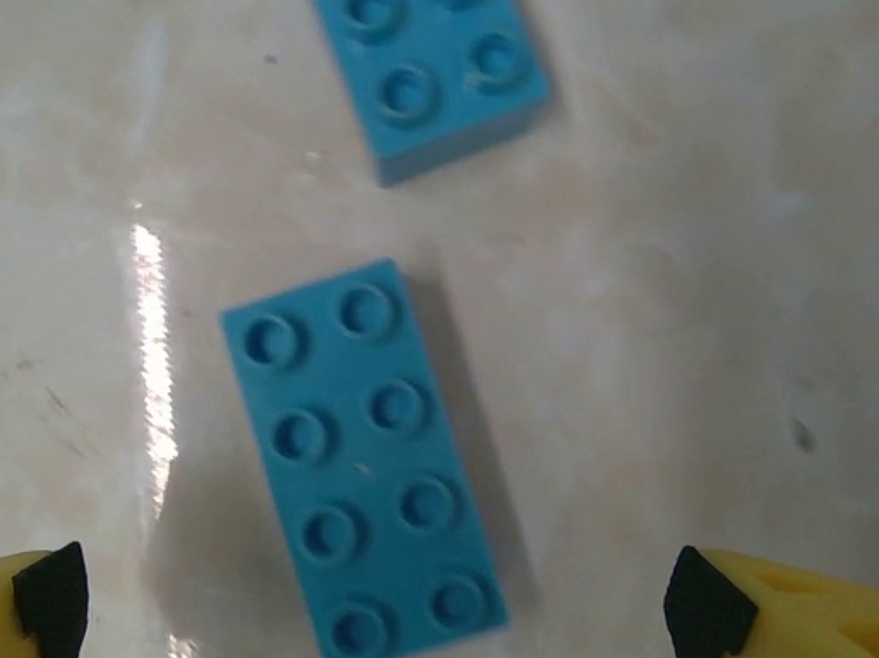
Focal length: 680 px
Prompt: How far away along the pointing direction is the eight-stud blue brick from the gripper fingertips, in centimetres? Round it. Answer in a sentence.
Response: Only counting the approach direction, the eight-stud blue brick is forward of the fingertip plane by 2 cm.

